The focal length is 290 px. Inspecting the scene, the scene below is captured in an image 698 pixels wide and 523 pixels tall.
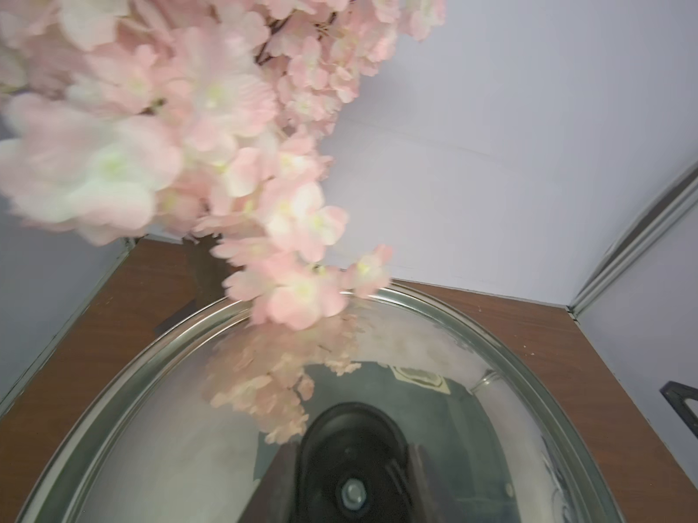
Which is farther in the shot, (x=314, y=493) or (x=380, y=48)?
(x=380, y=48)

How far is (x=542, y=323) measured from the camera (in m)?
0.750

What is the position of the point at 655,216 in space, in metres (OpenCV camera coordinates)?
(0.706, -0.097, 0.674)

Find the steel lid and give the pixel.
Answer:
(429,362)

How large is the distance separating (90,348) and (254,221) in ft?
1.518

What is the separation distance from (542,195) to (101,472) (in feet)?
2.572

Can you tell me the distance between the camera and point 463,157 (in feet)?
1.967

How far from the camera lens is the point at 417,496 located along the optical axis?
0.224 ft

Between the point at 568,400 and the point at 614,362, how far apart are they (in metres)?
0.252

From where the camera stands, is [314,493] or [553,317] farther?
[553,317]

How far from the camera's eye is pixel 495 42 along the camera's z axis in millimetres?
476

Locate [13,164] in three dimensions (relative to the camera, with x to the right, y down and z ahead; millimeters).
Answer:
(-112, -30, 99)

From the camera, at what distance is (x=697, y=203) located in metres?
0.630

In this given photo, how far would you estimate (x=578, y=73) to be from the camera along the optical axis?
50.5cm

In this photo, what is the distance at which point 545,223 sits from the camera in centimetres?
69.9

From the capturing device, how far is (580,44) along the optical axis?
0.478 metres

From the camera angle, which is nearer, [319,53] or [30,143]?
[30,143]

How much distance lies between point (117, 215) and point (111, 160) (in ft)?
0.061
